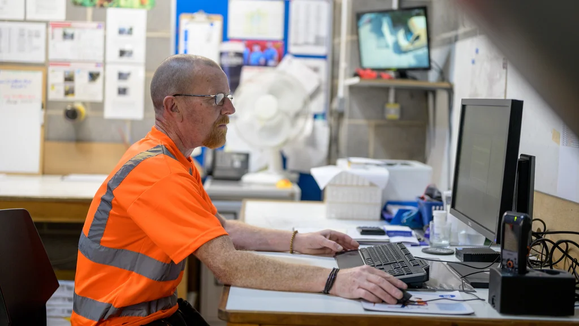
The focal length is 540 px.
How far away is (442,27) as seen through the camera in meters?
2.92

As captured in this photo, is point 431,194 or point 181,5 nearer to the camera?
point 431,194

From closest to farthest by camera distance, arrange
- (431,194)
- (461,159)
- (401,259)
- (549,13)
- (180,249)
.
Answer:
(549,13)
(180,249)
(401,259)
(461,159)
(431,194)

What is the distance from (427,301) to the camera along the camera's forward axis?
122 cm

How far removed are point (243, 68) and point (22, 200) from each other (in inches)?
60.5

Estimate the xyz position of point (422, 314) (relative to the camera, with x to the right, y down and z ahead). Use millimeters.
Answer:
(281, 322, 1140)

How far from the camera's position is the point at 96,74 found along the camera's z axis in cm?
343

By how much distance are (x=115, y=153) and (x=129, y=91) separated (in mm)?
405

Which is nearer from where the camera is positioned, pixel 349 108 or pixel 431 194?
pixel 431 194

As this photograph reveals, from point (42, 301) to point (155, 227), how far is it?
56 centimetres

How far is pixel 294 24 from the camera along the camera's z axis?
3516 mm

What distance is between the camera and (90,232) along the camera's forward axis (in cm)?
136

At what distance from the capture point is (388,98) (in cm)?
324

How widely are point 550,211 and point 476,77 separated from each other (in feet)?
2.98

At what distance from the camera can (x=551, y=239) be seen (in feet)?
5.38

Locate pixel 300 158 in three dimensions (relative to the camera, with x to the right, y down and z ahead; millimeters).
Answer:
(72, -32, 3529)

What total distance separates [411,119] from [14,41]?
2.52m

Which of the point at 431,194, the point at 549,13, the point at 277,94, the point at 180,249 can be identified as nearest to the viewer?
the point at 549,13

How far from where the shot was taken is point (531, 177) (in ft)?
4.66

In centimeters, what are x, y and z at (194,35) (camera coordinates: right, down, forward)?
(-61, -82, 346)

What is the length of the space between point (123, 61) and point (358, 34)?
150cm

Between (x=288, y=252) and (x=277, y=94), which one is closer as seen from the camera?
(x=288, y=252)

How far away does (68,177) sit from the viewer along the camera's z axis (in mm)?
3270
